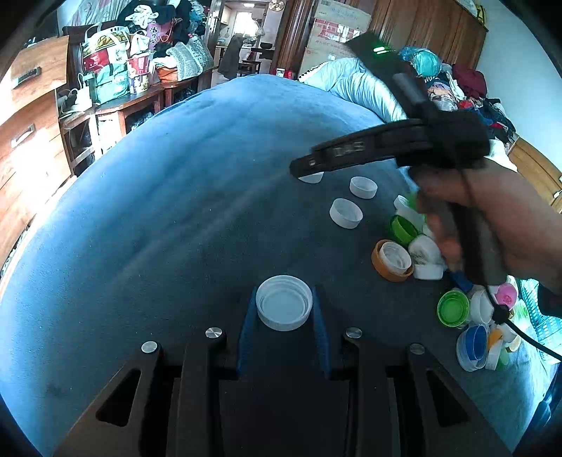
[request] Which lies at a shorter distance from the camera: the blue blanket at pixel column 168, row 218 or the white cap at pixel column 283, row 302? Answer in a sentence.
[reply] That would be the white cap.
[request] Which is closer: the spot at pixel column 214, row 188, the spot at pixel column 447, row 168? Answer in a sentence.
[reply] The closer one is the spot at pixel column 447, row 168.
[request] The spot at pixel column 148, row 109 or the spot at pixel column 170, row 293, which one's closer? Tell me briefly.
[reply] Closer: the spot at pixel column 170, row 293
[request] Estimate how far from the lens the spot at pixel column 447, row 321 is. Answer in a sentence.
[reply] I'd say 12.4 cm.
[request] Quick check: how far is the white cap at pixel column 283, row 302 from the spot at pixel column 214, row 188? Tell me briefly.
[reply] Around 11.7 cm, point to point.
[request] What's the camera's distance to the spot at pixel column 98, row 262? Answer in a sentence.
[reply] The depth is 10.4 cm.
